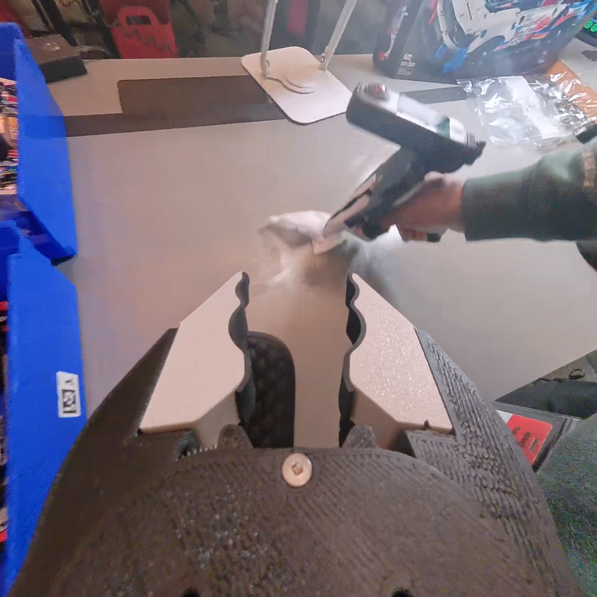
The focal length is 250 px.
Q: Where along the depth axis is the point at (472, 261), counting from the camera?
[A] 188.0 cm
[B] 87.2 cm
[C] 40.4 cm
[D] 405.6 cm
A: [C] 40.4 cm
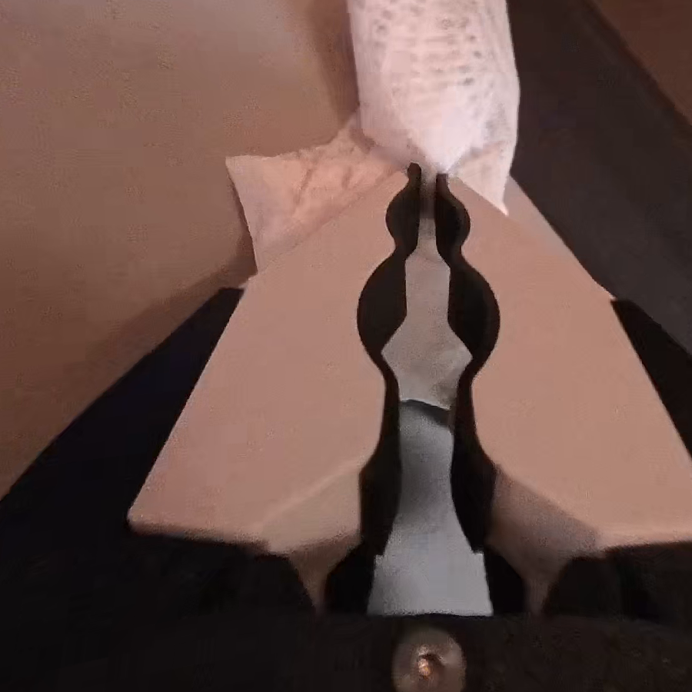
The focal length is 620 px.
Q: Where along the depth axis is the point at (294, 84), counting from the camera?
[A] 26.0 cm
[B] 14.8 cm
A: [B] 14.8 cm
